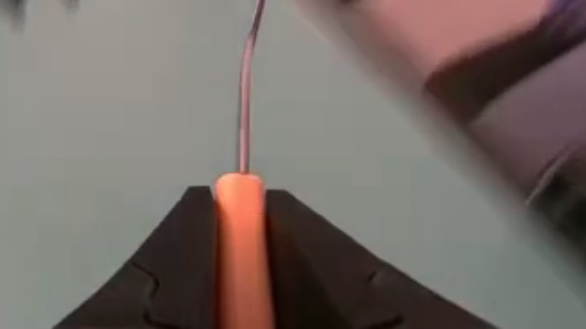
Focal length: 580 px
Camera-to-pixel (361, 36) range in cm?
35.3 cm.
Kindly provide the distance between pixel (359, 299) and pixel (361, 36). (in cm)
30.0 cm.
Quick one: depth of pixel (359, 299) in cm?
6.9 cm.
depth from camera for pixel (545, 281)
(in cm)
26.5 cm.
